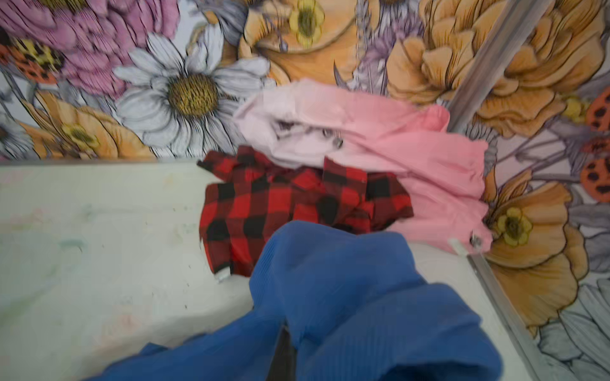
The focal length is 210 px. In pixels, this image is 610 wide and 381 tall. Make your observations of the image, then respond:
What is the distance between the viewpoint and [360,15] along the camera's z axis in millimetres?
355

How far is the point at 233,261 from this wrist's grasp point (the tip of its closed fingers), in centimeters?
25.5

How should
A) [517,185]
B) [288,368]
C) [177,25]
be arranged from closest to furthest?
[288,368] → [177,25] → [517,185]

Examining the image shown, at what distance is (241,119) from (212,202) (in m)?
0.145

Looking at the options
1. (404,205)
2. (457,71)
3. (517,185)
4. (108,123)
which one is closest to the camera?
(404,205)

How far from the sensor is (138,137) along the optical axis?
495 mm

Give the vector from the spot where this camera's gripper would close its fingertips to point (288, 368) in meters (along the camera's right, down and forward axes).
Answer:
(-0.002, -0.004, -0.032)

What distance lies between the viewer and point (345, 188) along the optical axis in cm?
32.2

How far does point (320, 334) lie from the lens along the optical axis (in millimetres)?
89

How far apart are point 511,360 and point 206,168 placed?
1.998ft

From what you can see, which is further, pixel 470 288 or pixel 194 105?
pixel 194 105

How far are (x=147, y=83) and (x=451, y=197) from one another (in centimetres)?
58.9

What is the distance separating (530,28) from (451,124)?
17.6 cm

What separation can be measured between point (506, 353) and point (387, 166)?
30.1cm

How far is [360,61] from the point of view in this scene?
406mm

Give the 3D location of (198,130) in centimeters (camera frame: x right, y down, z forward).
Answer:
(-23.1, -15.1, 49.2)

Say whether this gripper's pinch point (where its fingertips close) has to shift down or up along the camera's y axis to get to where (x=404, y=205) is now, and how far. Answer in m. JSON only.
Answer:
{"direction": "up", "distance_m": 0.042}

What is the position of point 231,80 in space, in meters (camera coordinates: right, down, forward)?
(-0.131, -0.219, 0.417)

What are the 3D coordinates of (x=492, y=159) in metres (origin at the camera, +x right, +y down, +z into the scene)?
(0.382, -0.076, 0.419)

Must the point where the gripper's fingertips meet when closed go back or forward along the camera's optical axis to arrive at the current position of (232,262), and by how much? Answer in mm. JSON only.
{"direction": "forward", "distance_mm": 230}

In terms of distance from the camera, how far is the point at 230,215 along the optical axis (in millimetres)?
347

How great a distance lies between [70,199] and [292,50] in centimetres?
51.5

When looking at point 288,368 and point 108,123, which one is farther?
point 108,123

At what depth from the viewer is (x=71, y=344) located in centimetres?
28.8

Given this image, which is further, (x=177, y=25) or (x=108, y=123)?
(x=108, y=123)

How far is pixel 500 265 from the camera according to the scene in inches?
16.00

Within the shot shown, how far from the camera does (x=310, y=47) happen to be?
1.262ft
